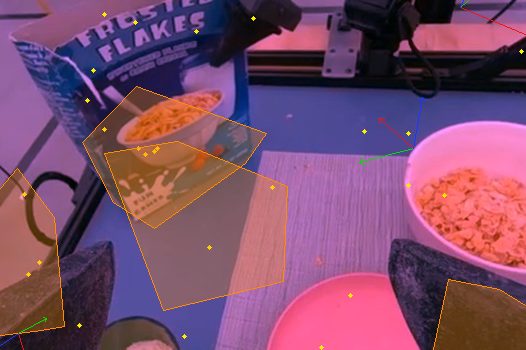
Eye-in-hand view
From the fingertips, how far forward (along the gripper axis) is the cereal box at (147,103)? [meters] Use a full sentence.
Along where the gripper points, the separation between its tips and the cereal box at (147,103) is 0.357 meters.
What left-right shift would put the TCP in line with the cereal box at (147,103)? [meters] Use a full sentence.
The off-center distance of the cereal box at (147,103) from the gripper centerline is 0.096 meters to the left.
